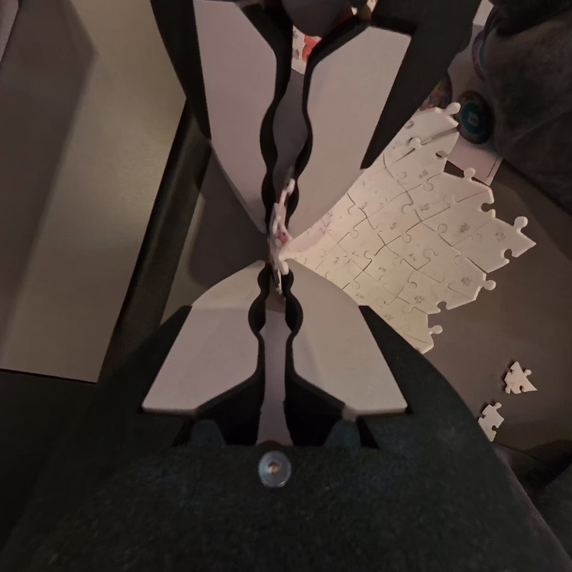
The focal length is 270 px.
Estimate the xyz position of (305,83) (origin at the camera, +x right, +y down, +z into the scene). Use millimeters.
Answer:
(6, -66, 87)

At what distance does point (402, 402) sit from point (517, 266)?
285 millimetres

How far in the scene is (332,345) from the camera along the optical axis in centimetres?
8.0

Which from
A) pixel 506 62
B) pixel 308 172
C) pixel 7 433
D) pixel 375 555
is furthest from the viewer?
pixel 506 62

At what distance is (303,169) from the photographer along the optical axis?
110 mm

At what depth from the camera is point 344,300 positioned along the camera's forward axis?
0.323ft

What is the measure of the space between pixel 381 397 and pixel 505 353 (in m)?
0.28

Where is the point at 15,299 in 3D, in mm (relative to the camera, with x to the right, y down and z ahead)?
(-148, 8, 143)

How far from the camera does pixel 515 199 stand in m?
0.26

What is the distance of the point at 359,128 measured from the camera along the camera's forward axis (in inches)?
3.71

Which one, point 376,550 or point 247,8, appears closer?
point 376,550

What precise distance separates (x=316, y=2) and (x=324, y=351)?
108mm

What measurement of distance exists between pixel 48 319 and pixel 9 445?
7.2cm

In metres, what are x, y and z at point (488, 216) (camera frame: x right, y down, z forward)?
(0.115, -0.039, 0.155)

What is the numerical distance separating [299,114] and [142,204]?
123 millimetres

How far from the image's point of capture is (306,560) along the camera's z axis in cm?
4.0

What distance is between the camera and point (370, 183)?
17.1 cm

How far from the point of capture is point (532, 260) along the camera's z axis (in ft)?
0.89

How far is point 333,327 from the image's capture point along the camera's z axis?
8.6 cm

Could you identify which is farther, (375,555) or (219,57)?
(219,57)

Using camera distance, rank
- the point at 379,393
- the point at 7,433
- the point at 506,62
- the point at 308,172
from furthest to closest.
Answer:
1. the point at 506,62
2. the point at 7,433
3. the point at 308,172
4. the point at 379,393

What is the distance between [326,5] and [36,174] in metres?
0.16

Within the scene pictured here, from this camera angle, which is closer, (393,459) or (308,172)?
(393,459)
